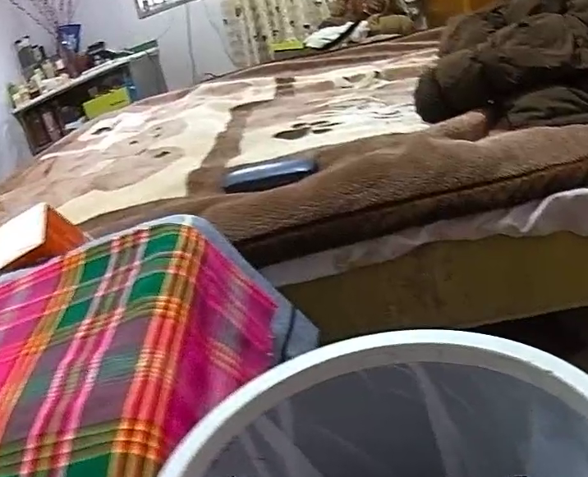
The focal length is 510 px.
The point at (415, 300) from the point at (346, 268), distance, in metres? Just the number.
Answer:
0.104
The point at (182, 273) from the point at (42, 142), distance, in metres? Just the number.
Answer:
2.422
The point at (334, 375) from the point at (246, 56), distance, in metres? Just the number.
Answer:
2.524
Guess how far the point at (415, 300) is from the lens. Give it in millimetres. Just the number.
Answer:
642
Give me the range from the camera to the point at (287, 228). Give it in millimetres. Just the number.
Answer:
608
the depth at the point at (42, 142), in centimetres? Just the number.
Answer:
242.3
